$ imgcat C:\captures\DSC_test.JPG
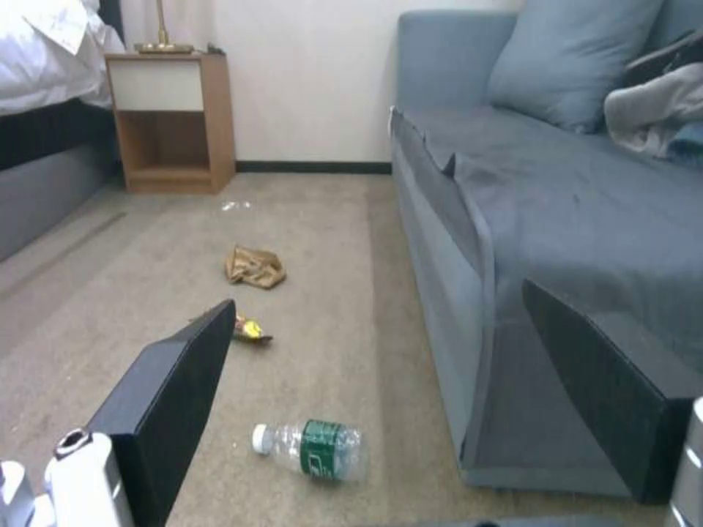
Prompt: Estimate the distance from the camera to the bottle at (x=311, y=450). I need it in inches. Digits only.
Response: 20.3

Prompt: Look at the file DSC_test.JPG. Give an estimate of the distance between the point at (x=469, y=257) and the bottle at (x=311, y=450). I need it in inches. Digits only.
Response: 11.8

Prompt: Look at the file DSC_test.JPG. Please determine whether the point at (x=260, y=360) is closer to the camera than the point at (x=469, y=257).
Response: no

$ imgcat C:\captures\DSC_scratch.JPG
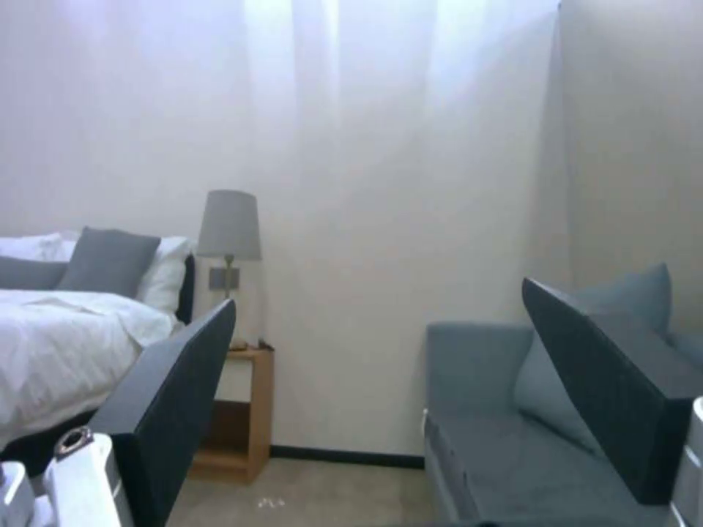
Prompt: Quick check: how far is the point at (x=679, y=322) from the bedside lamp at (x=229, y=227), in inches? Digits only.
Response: 70.8

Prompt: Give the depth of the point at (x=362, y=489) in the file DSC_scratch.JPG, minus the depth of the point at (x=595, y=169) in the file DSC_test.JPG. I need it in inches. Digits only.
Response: 39.5

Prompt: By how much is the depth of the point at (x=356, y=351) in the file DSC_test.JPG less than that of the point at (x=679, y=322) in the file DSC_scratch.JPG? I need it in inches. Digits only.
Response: 16.5

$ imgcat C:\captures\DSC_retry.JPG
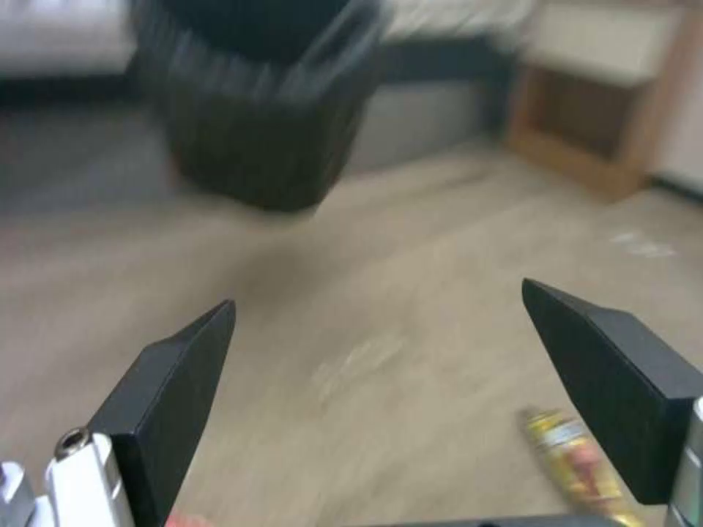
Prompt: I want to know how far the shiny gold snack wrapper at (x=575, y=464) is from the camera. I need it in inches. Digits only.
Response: 17.9

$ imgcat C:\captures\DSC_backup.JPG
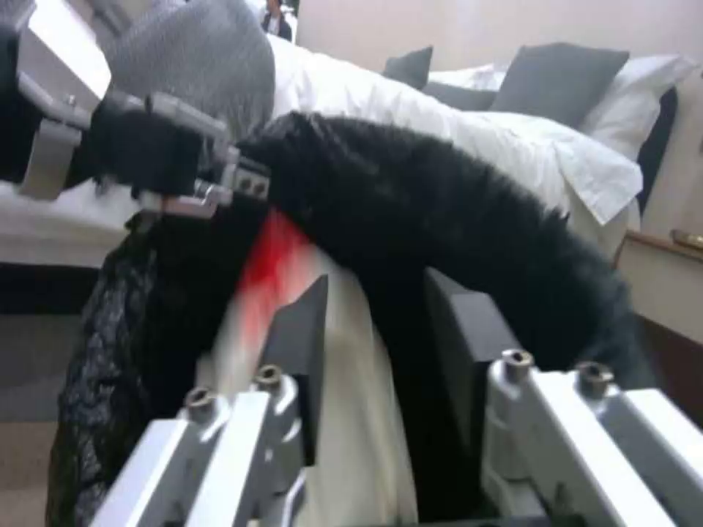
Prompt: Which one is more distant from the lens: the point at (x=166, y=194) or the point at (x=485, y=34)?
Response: point at (x=485, y=34)

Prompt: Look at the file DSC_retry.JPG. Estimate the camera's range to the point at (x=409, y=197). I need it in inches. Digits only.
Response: 38.9

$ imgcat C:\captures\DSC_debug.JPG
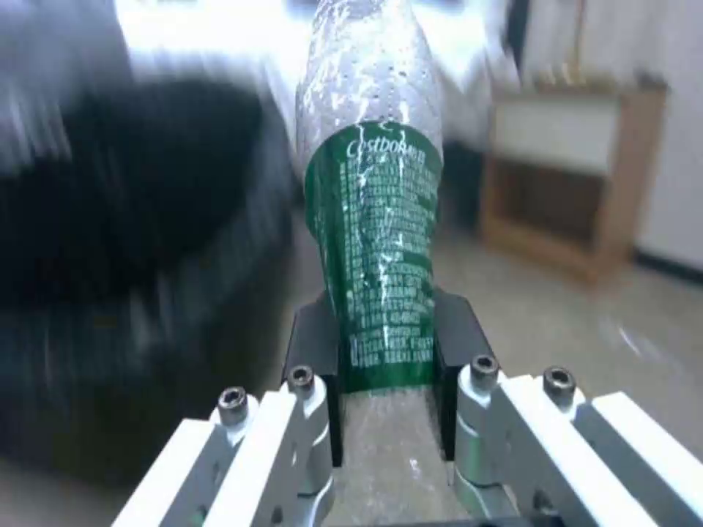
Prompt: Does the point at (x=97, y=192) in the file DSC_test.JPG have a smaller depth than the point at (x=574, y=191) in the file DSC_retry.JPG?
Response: no

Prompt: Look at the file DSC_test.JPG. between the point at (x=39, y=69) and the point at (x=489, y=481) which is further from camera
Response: point at (x=39, y=69)

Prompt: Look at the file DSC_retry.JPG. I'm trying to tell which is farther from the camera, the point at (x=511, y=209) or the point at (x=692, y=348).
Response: point at (x=511, y=209)

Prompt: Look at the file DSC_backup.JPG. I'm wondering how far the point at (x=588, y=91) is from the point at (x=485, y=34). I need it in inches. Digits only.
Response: 36.0

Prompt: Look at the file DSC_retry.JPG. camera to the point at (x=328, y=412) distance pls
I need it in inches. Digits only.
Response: 19.3

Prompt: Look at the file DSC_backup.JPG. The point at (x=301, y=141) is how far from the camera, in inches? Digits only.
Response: 9.4

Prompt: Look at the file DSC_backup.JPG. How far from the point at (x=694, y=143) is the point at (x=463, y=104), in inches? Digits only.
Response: 30.5

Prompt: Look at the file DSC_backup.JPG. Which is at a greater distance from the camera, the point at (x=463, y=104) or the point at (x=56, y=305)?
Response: point at (x=463, y=104)

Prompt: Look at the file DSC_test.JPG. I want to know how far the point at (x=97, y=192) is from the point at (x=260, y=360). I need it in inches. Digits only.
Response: 52.9

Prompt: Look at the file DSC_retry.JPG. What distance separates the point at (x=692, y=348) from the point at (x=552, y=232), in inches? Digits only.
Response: 13.4

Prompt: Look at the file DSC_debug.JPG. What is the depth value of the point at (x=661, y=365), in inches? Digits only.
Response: 31.5

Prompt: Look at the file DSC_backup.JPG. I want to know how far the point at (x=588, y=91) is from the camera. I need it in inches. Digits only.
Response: 46.7

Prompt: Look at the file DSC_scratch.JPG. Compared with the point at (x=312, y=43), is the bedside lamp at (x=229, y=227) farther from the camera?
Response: no

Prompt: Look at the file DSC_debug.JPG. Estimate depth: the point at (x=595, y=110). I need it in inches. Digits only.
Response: 38.0

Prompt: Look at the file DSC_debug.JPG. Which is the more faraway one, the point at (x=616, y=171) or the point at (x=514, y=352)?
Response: point at (x=616, y=171)

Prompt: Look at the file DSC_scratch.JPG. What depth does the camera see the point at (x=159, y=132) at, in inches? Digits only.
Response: 83.5

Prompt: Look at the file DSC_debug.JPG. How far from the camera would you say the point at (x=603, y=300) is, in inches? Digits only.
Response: 40.9

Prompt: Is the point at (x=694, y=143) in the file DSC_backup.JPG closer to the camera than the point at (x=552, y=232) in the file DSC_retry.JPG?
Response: no

